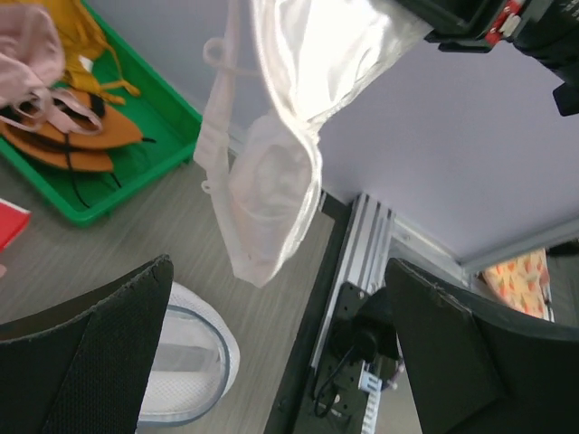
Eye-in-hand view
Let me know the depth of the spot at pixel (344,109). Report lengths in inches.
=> 24.2 in
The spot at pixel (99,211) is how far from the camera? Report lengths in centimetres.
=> 42.1 cm
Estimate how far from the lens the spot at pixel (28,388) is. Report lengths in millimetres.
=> 63 mm
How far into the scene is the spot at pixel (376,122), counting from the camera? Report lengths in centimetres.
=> 61.4 cm
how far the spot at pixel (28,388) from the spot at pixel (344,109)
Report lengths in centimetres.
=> 60.9 cm
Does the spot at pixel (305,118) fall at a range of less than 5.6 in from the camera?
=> no
